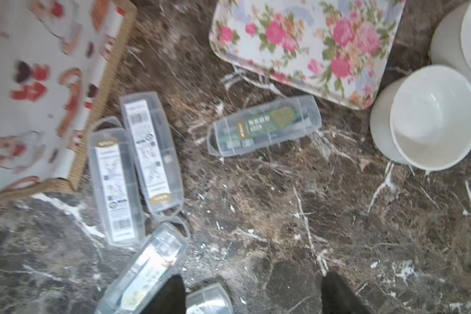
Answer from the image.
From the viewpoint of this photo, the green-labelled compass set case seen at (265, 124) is 279 mm away.
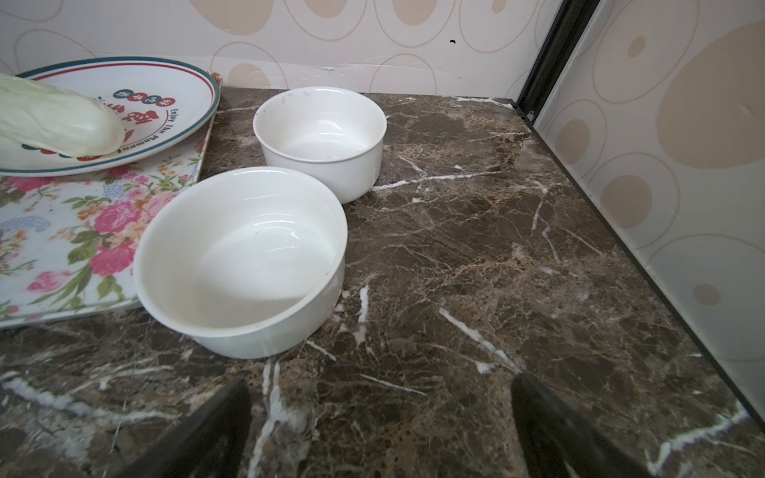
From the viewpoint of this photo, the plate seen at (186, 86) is 296 mm away.
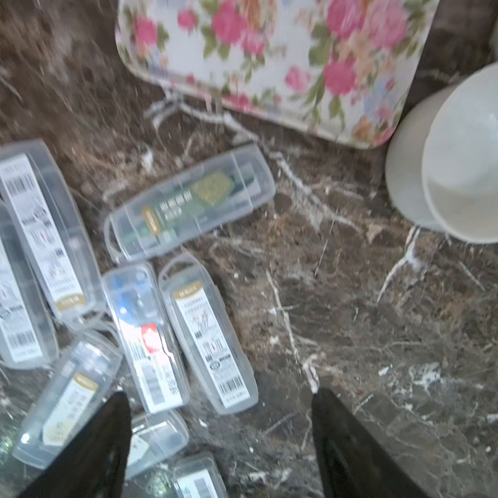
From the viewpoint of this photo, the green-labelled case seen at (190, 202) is 214 mm away.
